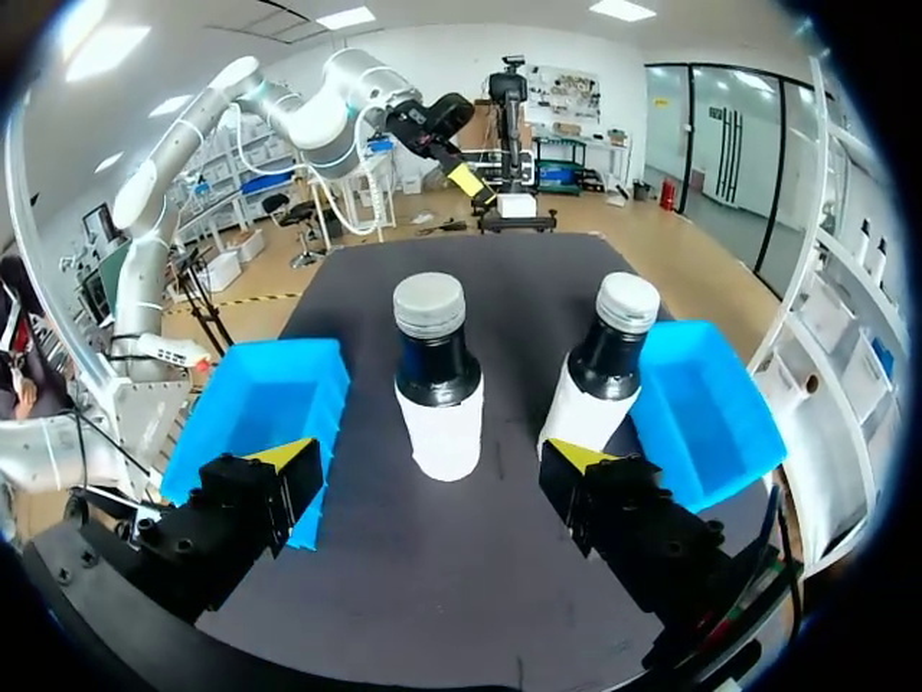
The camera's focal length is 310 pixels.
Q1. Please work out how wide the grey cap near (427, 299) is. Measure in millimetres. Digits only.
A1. 37

